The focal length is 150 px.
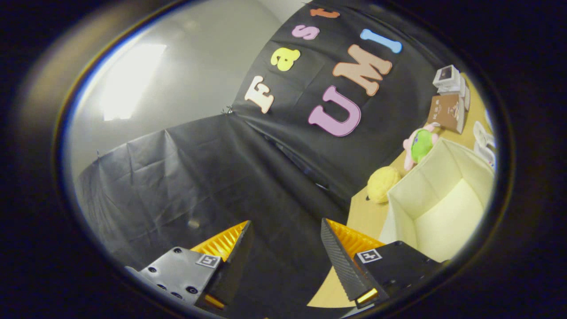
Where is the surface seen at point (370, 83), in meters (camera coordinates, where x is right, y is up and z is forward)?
(0.511, 0.569, 0.634)

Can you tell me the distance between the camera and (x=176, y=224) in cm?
52.3

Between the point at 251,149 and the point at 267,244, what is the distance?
28.65 inches

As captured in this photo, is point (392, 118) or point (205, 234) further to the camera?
point (392, 118)

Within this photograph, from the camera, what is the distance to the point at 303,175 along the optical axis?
1.004 m

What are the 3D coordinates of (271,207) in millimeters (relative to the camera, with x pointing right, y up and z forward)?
(-84, -278, 794)

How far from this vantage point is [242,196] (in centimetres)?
77.3

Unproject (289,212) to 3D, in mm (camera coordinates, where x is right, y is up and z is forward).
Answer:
(17, -321, 807)

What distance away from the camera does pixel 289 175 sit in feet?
3.199

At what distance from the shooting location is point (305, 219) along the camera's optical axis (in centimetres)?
81.2

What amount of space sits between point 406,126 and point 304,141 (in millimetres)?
723

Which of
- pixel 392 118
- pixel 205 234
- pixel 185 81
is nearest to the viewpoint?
pixel 205 234

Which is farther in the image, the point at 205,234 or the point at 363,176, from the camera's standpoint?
the point at 363,176

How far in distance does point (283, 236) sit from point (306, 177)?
1.620ft

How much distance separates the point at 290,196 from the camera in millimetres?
890

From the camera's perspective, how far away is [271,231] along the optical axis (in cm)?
70.1

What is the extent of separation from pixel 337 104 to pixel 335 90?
0.106m

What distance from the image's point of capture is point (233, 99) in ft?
4.061

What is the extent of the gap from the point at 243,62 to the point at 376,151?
141.8 cm

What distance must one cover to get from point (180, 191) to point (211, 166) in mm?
264

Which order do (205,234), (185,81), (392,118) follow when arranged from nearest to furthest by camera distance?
(205,234) → (392,118) → (185,81)

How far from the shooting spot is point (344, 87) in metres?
0.726

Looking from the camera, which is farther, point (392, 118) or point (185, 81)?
point (185, 81)
